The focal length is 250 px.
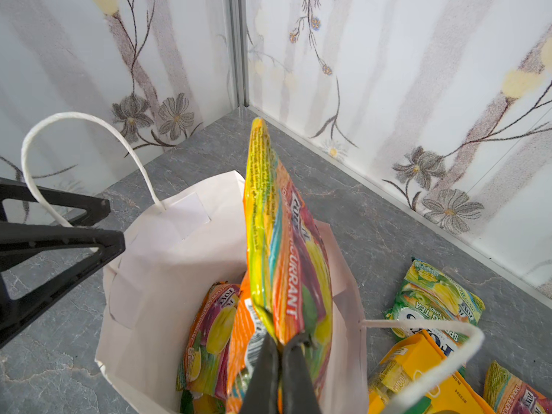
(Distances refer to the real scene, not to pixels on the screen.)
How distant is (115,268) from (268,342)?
0.18 m

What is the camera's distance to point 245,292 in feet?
0.31

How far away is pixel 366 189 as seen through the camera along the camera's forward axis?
579mm

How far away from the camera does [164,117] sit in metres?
0.61

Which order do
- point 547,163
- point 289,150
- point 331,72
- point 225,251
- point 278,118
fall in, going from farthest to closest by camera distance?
point 278,118
point 289,150
point 331,72
point 547,163
point 225,251

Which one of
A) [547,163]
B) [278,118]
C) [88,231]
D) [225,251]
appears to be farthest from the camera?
[278,118]

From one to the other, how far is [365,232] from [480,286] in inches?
8.74

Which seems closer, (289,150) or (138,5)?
(138,5)

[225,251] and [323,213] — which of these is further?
[323,213]

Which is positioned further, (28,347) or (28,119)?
(28,119)

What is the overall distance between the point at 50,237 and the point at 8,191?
72 millimetres

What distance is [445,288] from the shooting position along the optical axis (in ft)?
1.39

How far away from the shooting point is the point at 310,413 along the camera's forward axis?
0.194 ft

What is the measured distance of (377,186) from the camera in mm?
611

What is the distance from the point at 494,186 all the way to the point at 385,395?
38.3 cm

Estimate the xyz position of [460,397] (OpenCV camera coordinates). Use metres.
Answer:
(0.236, 0.229, 0.323)

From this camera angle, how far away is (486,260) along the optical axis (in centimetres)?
50.6

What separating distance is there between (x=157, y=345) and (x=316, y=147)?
537 millimetres

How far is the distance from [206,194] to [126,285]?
10.2cm

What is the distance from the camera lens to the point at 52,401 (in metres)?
0.35

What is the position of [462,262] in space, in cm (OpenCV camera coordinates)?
(36.6, 10.2, 49.2)

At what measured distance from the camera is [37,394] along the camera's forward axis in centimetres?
35.5

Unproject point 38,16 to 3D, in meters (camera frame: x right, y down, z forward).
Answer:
(-0.341, -0.256, 0.363)
